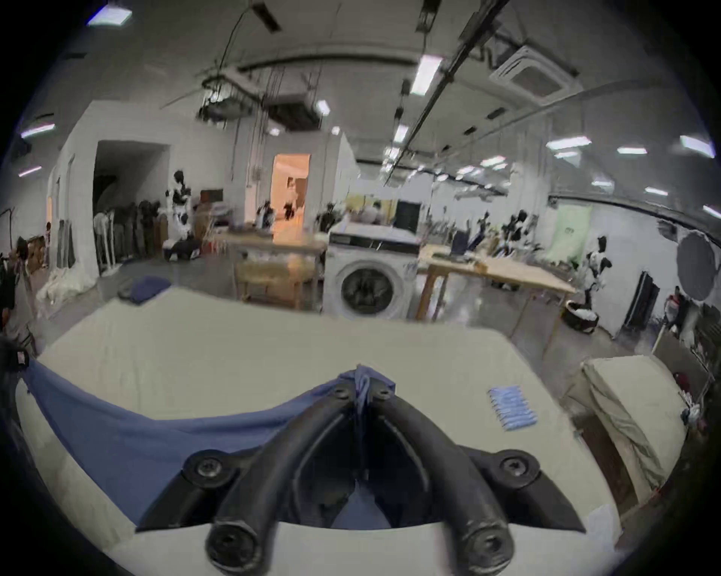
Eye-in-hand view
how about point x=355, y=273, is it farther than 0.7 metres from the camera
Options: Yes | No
Yes
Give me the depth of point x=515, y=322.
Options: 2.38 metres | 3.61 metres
2.38 metres
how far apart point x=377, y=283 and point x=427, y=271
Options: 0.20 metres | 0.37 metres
0.37 metres
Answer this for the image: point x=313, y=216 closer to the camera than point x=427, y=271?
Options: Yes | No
No
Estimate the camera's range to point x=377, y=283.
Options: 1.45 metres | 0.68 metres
1.45 metres
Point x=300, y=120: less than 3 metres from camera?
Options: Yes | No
No
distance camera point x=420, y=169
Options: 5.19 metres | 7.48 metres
7.48 metres
